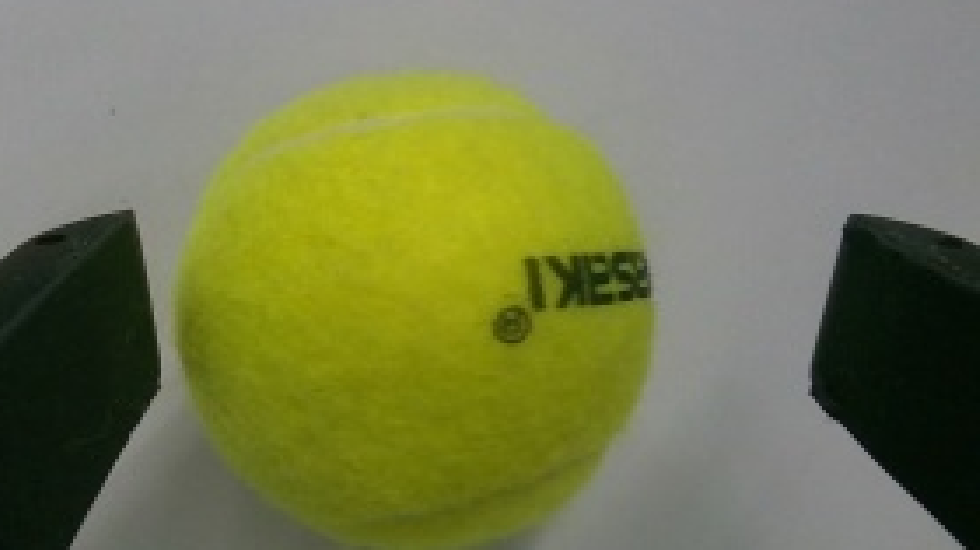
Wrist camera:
- open gripper how much for the tennis ball? Roughly is fine.
- approx. 6 centimeters
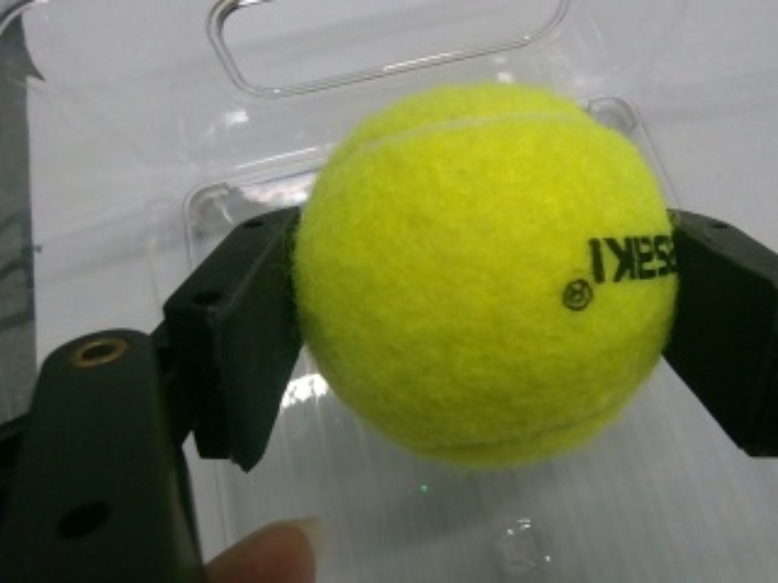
- open gripper how much for the yellow tennis ball? Roughly is fine.
- approx. 7 centimeters
